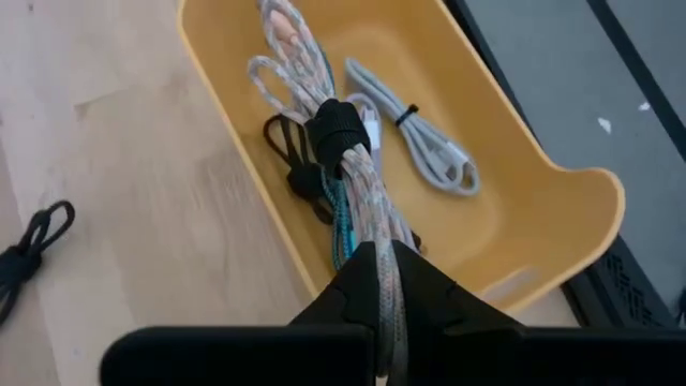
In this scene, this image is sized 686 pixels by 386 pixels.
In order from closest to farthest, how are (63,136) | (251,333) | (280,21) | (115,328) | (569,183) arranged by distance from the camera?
(251,333) < (280,21) < (569,183) < (115,328) < (63,136)

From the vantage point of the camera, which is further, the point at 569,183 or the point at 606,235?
the point at 569,183

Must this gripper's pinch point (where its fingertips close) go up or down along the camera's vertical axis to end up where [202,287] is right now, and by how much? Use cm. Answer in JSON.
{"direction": "down", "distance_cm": 3.8}

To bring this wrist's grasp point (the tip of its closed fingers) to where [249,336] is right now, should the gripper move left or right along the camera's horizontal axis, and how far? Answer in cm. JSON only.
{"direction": "left", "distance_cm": 2.0}

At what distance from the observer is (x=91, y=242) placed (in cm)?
21.1

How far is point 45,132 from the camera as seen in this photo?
22.4 cm

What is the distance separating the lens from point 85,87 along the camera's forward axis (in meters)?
0.23

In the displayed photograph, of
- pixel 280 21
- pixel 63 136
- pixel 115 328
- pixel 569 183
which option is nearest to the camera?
pixel 280 21

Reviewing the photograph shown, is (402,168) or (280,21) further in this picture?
(402,168)

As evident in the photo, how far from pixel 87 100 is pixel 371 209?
229mm

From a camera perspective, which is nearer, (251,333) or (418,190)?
(251,333)

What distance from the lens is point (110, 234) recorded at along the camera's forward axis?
8.37 inches

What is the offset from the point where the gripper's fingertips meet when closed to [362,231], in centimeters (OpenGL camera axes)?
(-0.5, 0.7, 0.0)

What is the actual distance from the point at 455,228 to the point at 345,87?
116 mm

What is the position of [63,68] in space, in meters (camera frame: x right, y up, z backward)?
(-0.191, 0.086, -0.233)

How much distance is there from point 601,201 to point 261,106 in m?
0.20

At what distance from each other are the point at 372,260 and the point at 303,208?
0.14 metres

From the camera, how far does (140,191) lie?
219 mm

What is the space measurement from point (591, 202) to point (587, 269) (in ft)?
0.24

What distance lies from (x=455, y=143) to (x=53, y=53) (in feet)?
0.91

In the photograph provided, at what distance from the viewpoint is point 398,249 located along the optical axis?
0.10 metres

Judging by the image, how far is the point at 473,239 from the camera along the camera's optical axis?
0.22 m

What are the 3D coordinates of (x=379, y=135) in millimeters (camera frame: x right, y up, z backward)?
(21, 36, -211)

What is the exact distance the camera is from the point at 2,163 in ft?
0.71

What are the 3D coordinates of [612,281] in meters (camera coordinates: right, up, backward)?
(0.162, -0.052, -0.208)

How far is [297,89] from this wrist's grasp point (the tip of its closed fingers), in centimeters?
6.6

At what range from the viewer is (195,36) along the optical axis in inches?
6.54
